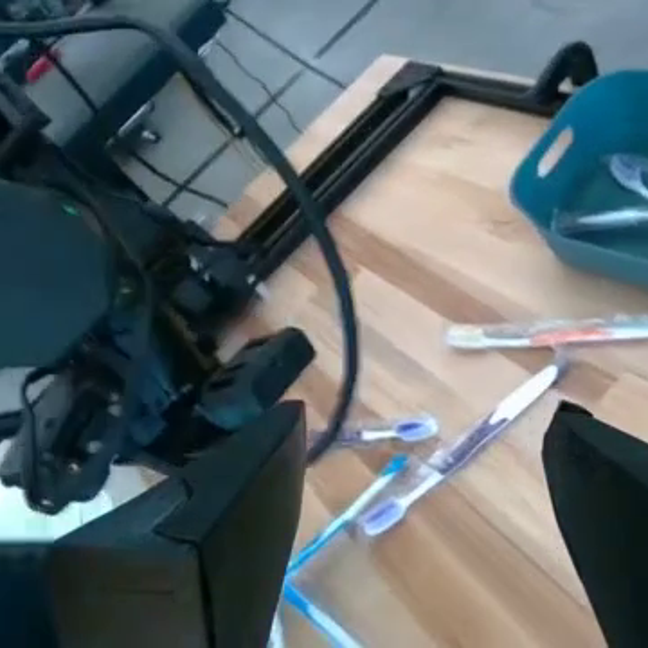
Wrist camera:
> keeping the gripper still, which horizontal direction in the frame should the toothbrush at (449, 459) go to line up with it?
left
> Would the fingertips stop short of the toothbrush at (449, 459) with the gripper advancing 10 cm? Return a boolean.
true
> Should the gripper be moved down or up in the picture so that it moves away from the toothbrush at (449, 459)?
up
